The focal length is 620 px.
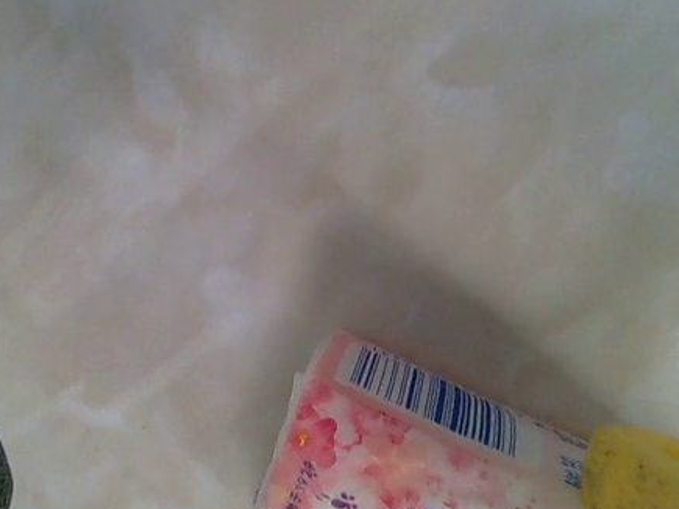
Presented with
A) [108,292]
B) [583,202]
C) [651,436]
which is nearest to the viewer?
[651,436]

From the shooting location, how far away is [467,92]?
107 mm

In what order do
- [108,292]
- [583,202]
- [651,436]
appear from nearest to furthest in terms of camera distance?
[651,436], [583,202], [108,292]

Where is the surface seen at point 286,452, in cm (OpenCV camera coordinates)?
(-0.9, 3.2, 10.2)

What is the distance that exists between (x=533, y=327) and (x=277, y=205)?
0.175 feet

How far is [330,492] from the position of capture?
0.327ft

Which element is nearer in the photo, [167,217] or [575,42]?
[575,42]

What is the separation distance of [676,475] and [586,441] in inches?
1.79

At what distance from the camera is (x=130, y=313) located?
0.440ft

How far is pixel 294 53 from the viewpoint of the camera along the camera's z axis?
11.1 centimetres

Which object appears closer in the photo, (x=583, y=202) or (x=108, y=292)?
(x=583, y=202)

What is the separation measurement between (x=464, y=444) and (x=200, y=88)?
3.14 inches

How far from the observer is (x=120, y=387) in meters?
0.141

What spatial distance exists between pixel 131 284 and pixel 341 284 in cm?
4.7

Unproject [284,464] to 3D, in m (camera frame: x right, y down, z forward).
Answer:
(-0.009, 0.034, 0.102)

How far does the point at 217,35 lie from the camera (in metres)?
0.113

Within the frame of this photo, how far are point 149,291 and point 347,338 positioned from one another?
0.046 meters

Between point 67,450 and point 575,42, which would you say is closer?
point 575,42

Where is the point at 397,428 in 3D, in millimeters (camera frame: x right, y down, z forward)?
(9, 28, 101)

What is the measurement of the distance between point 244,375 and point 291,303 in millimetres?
21

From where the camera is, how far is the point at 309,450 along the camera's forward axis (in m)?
0.100

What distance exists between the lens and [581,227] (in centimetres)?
11.0

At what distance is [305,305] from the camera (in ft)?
0.410
